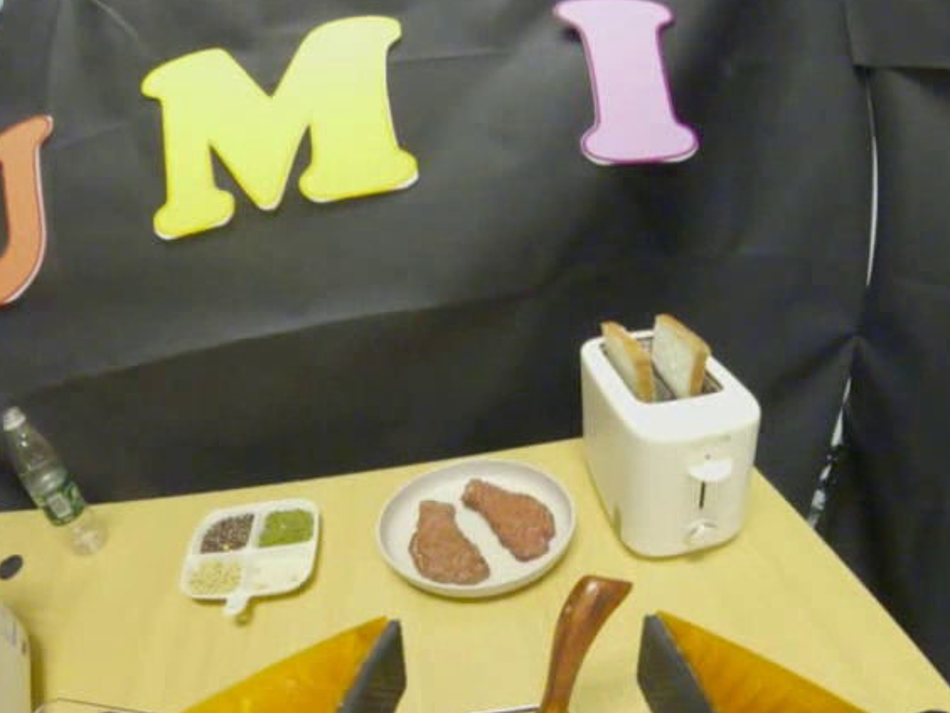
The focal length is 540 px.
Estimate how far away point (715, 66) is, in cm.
60.4
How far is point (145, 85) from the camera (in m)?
0.470
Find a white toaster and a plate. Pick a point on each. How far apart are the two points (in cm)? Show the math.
White toaster: at (669, 450), depth ≈ 43.1 cm
Plate: at (437, 484), depth ≈ 60.6 cm
Difference across the image ≈ 22.3 cm
Depth difference = 60.6 - 43.1 = 17.5 cm
Distance = √(difference across the image² + depth difference²) = √(22.3² + 17.5²) = 28.3 cm
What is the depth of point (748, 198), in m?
0.709
